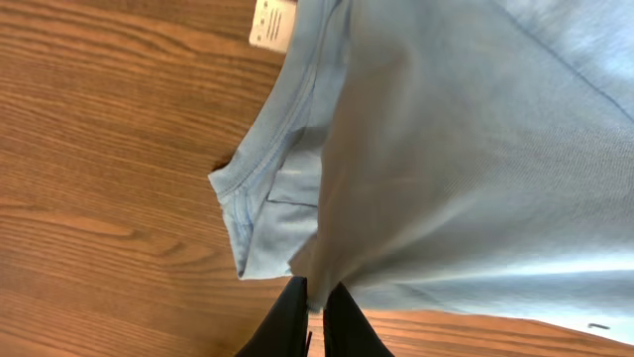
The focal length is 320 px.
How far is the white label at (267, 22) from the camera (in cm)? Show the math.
True size ≈ 2.2 cm
Edge pixels: (253, 20), (292, 28)
Apparent size = √((292 - 253)² + (28 - 20)²) = 40 px
Distance = focal length · true size / apparent size = 320 · 2.2 / 40 = 17.6 cm
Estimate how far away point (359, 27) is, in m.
0.167
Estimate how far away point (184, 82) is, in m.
0.200
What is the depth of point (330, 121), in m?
0.196
